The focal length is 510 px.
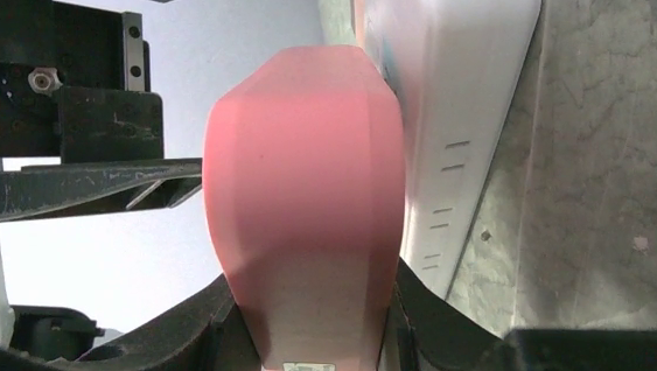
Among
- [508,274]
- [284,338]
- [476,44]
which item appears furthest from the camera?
[508,274]

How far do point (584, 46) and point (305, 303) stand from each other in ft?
0.274

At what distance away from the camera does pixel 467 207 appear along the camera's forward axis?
205mm

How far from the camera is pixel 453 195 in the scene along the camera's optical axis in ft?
0.641

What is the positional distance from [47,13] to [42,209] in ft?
0.291

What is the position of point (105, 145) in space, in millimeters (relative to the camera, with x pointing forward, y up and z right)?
(251, 20, -109)

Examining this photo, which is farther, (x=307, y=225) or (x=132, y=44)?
(x=132, y=44)

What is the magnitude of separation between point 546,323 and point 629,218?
0.065m

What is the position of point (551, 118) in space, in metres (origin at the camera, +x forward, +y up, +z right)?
(0.132, 0.018, 0.059)

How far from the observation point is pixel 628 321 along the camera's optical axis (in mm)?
113

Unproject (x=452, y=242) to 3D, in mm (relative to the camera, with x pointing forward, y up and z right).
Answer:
(228, -26, 56)

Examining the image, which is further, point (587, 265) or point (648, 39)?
point (587, 265)

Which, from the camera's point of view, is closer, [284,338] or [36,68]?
[284,338]

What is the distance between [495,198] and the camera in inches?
7.22

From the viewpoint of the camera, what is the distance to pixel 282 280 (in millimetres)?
94

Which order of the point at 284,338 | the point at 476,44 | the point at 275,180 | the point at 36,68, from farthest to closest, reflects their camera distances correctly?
the point at 36,68, the point at 476,44, the point at 284,338, the point at 275,180

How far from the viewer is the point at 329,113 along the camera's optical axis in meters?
0.083

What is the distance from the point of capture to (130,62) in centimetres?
26.8

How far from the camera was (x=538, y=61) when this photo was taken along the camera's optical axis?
0.437 ft

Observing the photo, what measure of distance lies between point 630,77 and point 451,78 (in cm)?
5.3

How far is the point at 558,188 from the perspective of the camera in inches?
5.36

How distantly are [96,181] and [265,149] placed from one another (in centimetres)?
15.9
